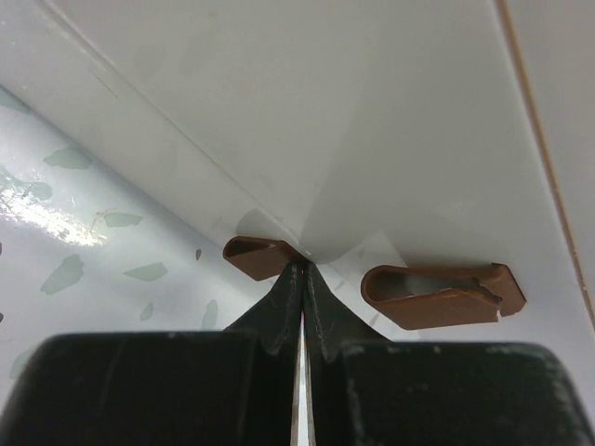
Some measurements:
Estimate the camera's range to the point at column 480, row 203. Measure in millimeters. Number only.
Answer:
70
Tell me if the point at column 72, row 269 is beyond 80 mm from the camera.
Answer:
Yep.
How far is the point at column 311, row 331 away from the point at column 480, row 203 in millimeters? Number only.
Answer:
44
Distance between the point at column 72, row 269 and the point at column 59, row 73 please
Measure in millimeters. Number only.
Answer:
76
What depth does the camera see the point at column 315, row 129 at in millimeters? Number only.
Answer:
73
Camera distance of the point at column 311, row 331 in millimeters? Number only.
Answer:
81
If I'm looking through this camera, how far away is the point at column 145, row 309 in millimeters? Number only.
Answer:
164
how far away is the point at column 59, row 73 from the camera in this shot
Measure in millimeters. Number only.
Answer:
103
